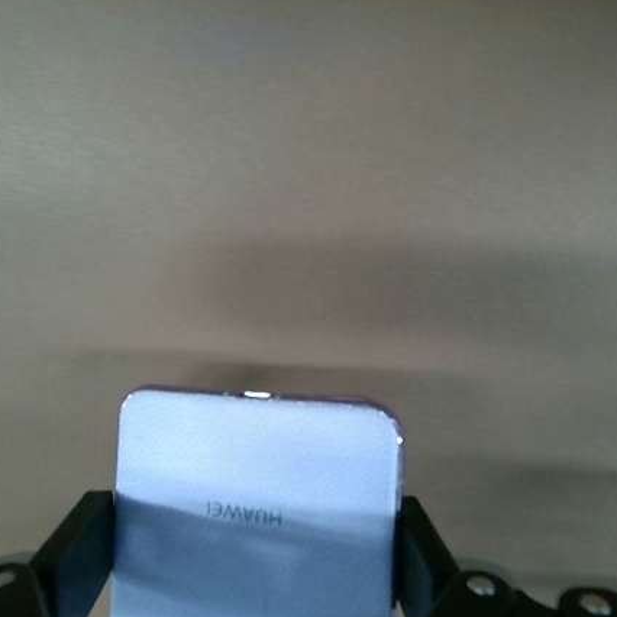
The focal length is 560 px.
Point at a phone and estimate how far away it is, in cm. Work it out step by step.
Position in the image: (259, 497)
Edges: (116, 520), (393, 533)
Apparent span = √((393 − 116)² + (533 − 520)²) = 277 px
Physical span ≈ 6.9 cm
Distance = focal length × physical span / apparent span = 560 × 6.9 / 277 = 13.9 cm
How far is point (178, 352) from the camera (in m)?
0.203
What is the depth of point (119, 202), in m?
0.193
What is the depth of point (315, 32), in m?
0.185
